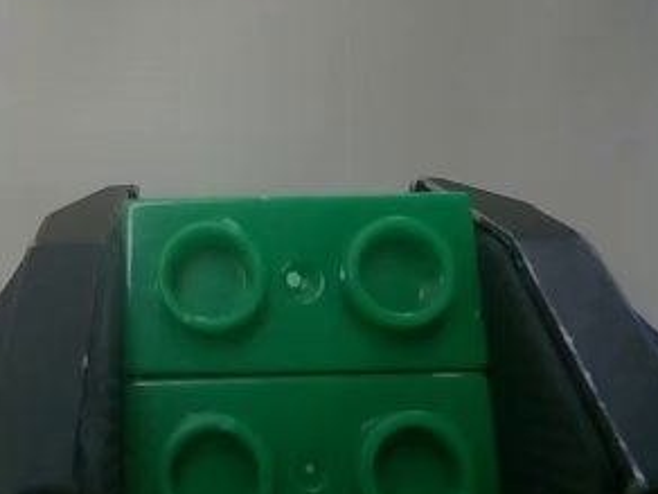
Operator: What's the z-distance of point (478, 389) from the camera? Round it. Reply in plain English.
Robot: The estimated depth of point (478, 389) from the camera is 8 centimeters.
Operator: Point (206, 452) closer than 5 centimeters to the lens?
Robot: No
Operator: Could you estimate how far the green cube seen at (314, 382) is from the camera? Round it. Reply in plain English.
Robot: The camera is separated from the green cube seen at (314, 382) by 8 centimeters.
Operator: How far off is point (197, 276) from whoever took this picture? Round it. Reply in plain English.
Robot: Point (197, 276) is at a depth of 8 centimeters.
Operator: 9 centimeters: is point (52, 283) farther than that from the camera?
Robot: No
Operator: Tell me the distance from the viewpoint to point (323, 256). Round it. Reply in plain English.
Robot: The distance from the camera to point (323, 256) is 8 centimeters.
